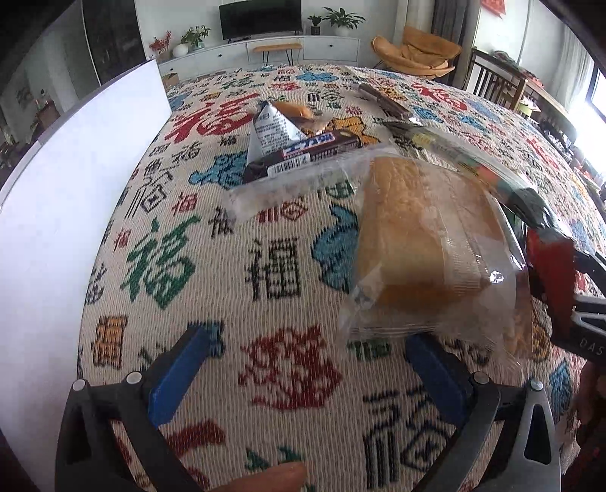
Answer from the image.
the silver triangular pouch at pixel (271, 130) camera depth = 15.2 centimeters.
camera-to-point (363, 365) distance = 10.2 centimeters.
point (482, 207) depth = 9.1 centimeters.
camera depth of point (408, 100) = 26.5 centimeters.
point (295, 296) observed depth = 12.0 centimeters.
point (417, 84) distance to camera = 32.9 centimeters.
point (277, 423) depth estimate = 8.7 centimeters.
